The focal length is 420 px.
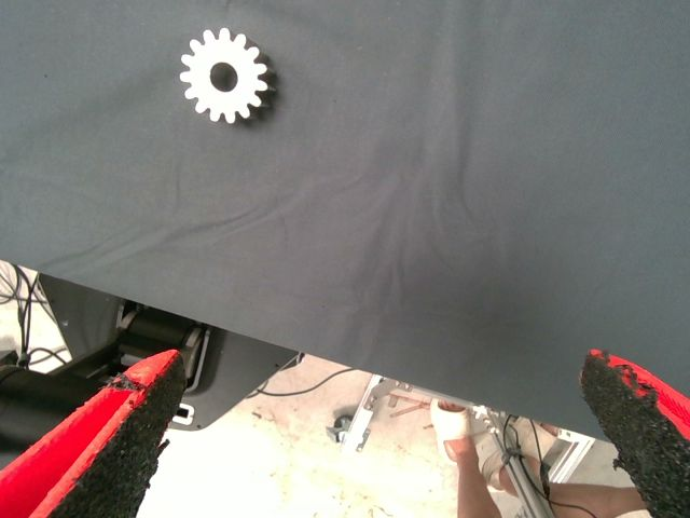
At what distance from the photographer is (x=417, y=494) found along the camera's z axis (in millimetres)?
1524

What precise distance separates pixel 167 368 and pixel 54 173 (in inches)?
10.36

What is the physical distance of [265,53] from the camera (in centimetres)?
26.3

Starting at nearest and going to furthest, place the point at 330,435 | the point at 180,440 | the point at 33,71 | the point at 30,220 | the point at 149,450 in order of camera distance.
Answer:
the point at 149,450
the point at 33,71
the point at 30,220
the point at 330,435
the point at 180,440

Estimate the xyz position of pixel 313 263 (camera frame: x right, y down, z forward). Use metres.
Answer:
(-0.028, 0.008, 0.304)

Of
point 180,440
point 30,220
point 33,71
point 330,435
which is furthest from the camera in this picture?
point 180,440

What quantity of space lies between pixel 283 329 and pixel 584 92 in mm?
272

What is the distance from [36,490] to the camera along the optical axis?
0.06m

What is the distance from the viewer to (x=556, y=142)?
0.29m

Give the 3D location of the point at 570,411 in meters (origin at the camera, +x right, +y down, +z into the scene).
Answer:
(0.185, 0.133, 0.345)

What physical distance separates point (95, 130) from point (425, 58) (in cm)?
22.3

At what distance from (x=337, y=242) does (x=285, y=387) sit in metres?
1.22

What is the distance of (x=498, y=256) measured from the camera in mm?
311

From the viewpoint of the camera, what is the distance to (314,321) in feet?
1.03

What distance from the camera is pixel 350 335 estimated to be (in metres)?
0.32

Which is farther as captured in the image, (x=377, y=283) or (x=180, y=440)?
(x=180, y=440)

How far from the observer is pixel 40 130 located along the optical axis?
0.27 metres

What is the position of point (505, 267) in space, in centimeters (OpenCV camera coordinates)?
(11.6, 1.0, 31.3)

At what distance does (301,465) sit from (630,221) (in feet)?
4.85

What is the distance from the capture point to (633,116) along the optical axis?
0.930 ft

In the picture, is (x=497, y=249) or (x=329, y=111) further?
(x=497, y=249)

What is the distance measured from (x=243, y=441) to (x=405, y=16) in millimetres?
1516
